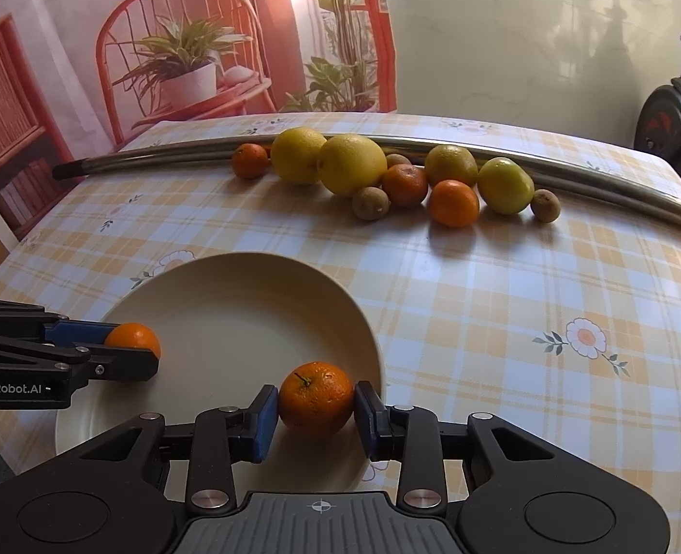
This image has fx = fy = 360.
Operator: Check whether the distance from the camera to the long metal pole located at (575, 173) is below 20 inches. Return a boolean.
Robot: true
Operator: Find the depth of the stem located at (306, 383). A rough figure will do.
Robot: about 5 inches
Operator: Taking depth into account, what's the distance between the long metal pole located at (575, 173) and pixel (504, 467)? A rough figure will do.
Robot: about 12 inches
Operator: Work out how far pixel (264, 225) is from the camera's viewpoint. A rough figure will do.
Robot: about 12 inches
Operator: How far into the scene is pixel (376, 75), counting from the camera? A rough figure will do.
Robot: about 42 inches
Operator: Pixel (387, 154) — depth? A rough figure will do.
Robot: about 13 inches
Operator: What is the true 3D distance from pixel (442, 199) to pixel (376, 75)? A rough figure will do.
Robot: about 40 inches
